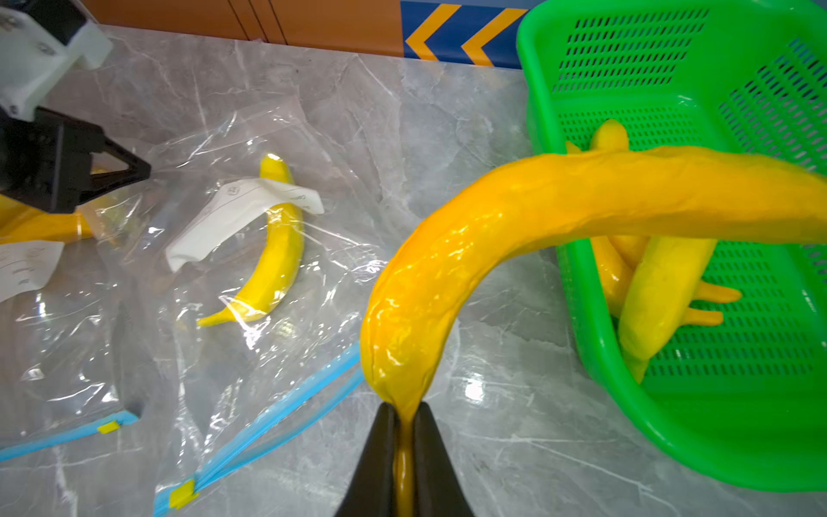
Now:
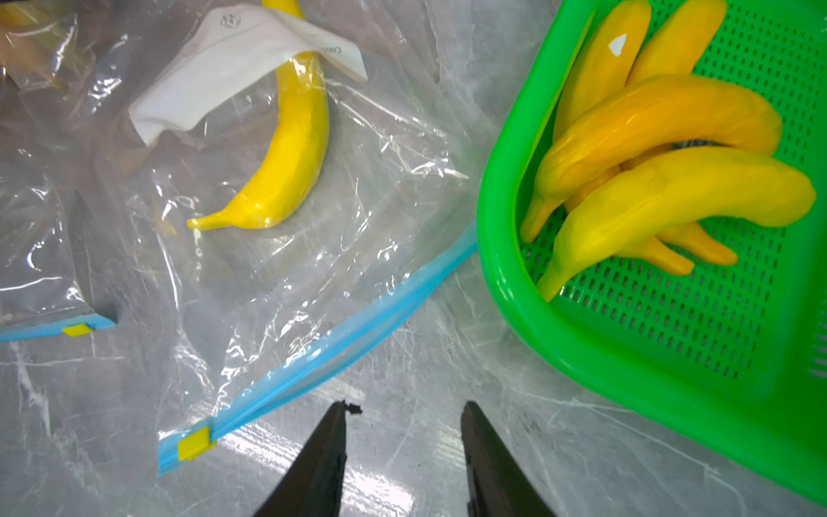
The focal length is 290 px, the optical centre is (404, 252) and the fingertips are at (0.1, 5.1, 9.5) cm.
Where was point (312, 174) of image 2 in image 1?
[290, 276]
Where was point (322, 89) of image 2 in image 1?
[289, 224]
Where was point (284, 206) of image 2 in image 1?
[267, 303]
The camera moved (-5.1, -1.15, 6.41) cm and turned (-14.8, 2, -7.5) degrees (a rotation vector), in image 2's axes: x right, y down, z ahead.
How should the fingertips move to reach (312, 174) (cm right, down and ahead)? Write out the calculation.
Same point in image 1: (290, 276)
Lens distortion: small
Without the rotation = (290, 276) rotated by (14.8, -2, 7.5) degrees = (279, 184)
Disparity in x = 279 − 312 = -33 px
Pixels from centre = 279 − 404 = -125 px
Depth = (focal length × move right − pixels from centre × move ahead) / disparity = (290 × (-5.1) − (-125) × 6.41) / (-33) = (-1479 − (-801.25)) / (-33) = -677.75 / (-33) = 20.5 cm
Right of the camera ≈ -6.5 cm
Down from the camera ≈ -5.2 cm
Offset = (right, down, depth) − fingertips = (-6.5, -5.2, 20.5) − (0.1, 5.1, 9.5) = (-6.6, -10.3, 11.0) cm
Would the fingertips close on that exact spot? no
